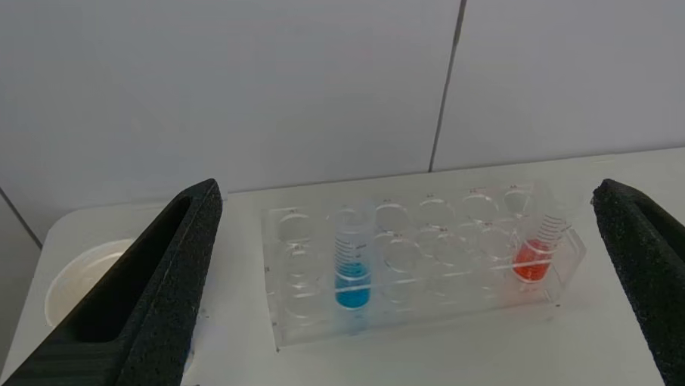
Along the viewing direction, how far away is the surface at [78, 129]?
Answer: Depth: 41.5 centimeters.
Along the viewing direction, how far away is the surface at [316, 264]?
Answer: Depth: 35.8 centimeters.
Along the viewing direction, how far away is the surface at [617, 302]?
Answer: Depth: 41.6 centimeters.
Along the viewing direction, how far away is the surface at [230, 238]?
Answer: Depth: 46.6 centimeters.
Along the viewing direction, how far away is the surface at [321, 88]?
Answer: Depth: 42.3 centimeters.
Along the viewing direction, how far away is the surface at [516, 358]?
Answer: Depth: 38.0 centimeters.
